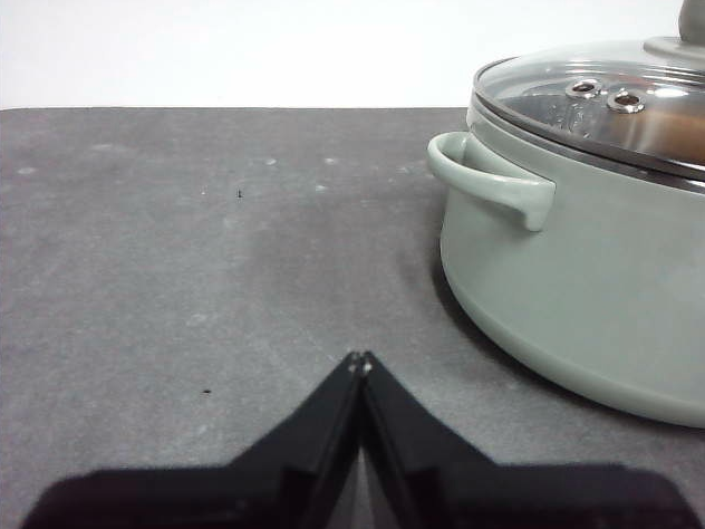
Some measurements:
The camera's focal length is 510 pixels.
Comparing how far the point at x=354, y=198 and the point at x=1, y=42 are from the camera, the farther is the point at x=1, y=42.
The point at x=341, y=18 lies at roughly 67.2 cm from the camera.
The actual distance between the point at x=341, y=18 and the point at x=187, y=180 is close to 33.1 cm.
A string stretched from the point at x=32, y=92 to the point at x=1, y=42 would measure 6.5 cm.
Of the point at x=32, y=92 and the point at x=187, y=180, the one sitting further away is the point at x=32, y=92.
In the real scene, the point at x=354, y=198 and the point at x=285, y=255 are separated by 11.8 cm, point to point.
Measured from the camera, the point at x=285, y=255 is 39.1 cm away.
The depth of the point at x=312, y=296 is 34.8 cm.
